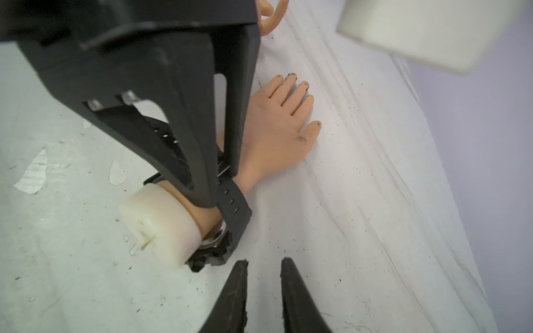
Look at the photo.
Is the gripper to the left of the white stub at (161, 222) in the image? no
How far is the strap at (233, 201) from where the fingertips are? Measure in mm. 40 millimetres
